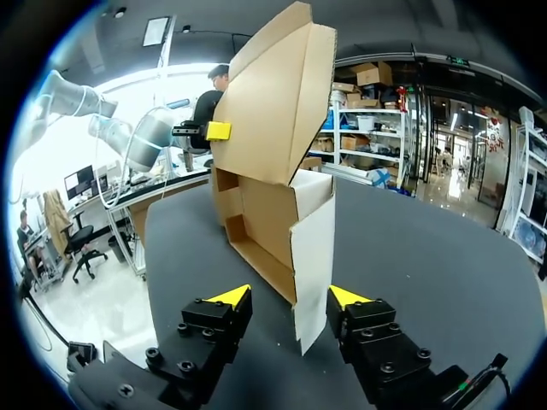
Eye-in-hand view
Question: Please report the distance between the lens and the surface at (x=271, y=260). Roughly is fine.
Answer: 26 centimetres from the camera.

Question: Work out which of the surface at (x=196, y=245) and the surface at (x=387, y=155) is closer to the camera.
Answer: the surface at (x=196, y=245)

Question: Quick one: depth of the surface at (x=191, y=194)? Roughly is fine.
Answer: Looks like 61 centimetres.

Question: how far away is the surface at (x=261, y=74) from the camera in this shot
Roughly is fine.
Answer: 13 centimetres or so.

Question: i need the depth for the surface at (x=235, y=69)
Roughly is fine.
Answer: 19 centimetres or so.

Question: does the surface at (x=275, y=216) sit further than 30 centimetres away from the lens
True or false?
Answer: false

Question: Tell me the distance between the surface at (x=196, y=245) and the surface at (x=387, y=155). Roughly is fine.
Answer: Approximately 270 centimetres.

